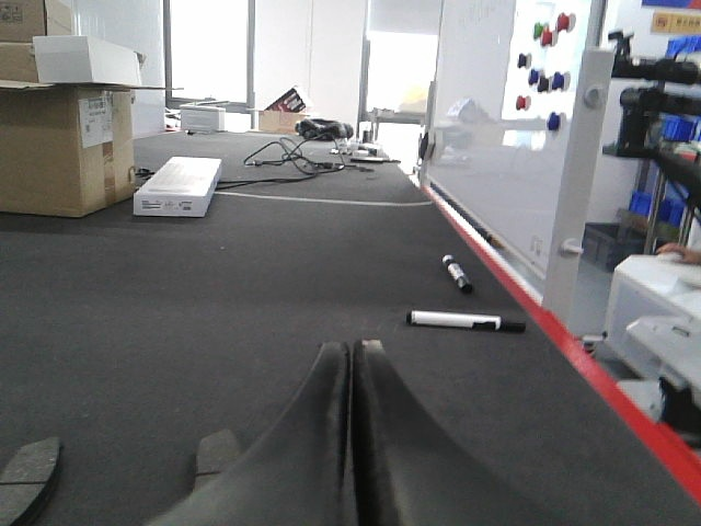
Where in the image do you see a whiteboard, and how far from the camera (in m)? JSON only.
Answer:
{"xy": [482, 132], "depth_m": 1.207}

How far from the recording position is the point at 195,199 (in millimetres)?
1139

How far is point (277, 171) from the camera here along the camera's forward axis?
1.865m

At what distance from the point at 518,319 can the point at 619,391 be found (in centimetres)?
17.6

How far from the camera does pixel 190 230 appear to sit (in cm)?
104.1

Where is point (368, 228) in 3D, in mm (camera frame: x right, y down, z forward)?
(40, -36, 1152)

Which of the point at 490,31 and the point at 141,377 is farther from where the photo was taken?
the point at 490,31

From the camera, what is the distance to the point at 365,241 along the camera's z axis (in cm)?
104.4

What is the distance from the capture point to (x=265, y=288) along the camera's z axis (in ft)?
2.513

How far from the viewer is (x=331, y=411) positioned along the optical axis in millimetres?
88

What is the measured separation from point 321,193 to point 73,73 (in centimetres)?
71.9

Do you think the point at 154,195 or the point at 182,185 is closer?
the point at 154,195

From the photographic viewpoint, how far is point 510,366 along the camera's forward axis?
1.916 feet

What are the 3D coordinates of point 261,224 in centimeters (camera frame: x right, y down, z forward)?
(-18.6, -4.5, 113.6)

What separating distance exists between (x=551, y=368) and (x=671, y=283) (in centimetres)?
176.8

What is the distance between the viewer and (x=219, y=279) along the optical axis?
0.793 metres

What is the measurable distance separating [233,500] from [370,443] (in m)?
0.030

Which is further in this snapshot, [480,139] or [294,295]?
[480,139]
